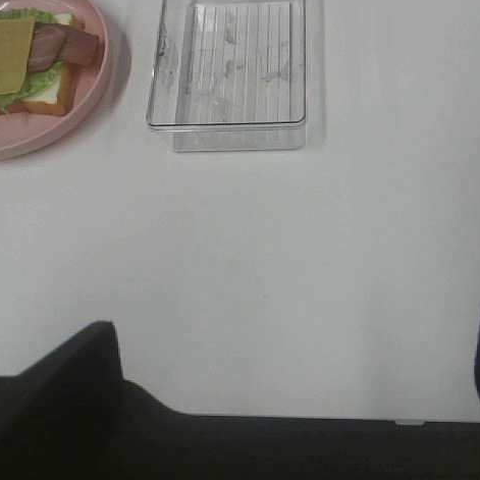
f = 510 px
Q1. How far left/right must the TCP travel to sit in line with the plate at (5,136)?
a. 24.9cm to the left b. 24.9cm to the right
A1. a

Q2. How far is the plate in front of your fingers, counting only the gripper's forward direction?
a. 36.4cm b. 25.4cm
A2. a

